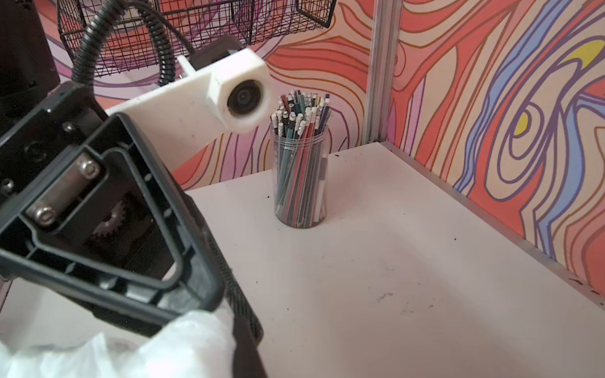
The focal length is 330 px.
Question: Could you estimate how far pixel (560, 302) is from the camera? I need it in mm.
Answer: 468 mm

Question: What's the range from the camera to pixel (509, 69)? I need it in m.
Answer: 0.519 m

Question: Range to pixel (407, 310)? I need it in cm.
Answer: 44.3 cm

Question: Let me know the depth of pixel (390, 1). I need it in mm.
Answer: 634 mm

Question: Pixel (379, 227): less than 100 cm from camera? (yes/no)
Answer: Yes

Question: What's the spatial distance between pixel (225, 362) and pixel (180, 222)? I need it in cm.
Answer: 4.4 cm

